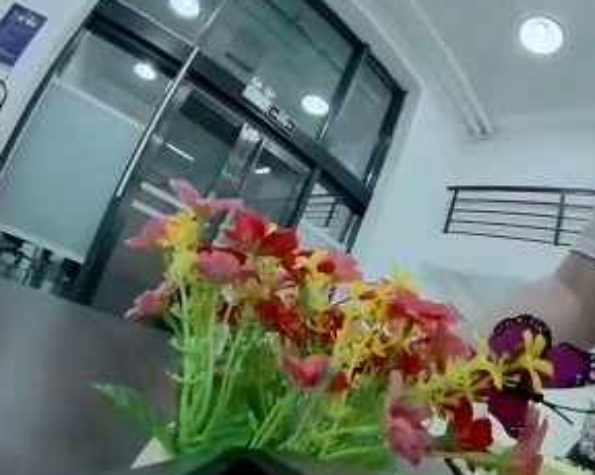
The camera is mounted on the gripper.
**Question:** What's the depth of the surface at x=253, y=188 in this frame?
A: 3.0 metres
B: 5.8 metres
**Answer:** A: 3.0 metres

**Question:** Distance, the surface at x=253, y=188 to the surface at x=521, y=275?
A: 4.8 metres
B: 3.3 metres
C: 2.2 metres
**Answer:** B: 3.3 metres

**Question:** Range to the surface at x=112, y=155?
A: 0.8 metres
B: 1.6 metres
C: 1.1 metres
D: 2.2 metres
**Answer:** D: 2.2 metres

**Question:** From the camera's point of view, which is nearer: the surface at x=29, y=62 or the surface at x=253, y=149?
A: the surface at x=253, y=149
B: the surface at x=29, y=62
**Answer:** B: the surface at x=29, y=62

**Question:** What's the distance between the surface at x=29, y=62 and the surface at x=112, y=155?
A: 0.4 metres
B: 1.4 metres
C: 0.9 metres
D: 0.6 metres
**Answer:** C: 0.9 metres

